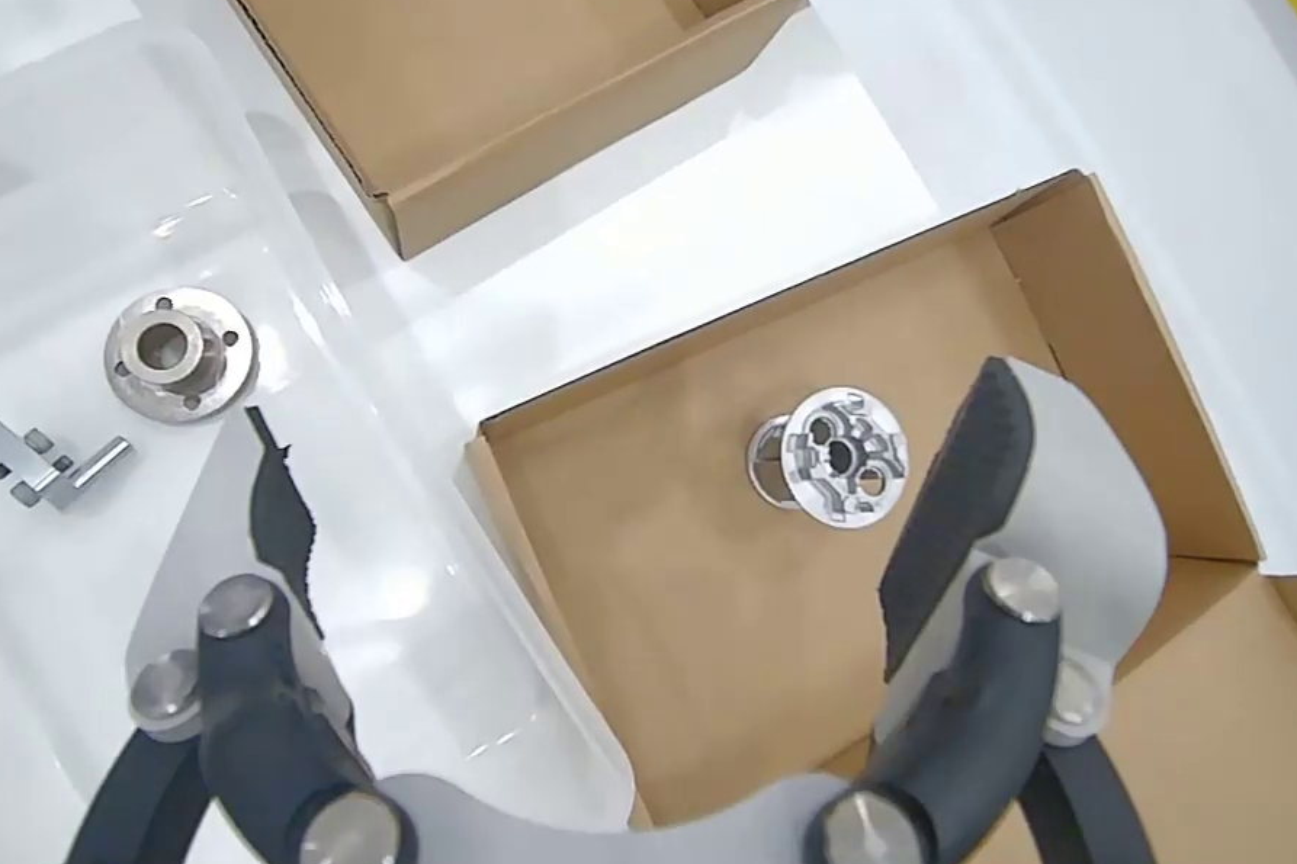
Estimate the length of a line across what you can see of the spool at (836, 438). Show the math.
Physical size ≈ 5.6 cm
Endpoints: (808, 516), (855, 388)
Size in pixels = √((855 - 808)² + (516 - 388)²) = 136 px
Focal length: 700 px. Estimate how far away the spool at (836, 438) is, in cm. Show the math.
Depth = focal length · physical size / size in pixels = 700 · 5.6 / 136 = 28.8 cm
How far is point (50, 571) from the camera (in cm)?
26.7
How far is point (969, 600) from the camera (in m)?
0.075
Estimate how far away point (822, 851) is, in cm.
5.6
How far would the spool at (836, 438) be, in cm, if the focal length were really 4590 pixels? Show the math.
Depth = focal length · physical size / size in pixels = 4590 · 5.6 / 136 = 189.0 cm
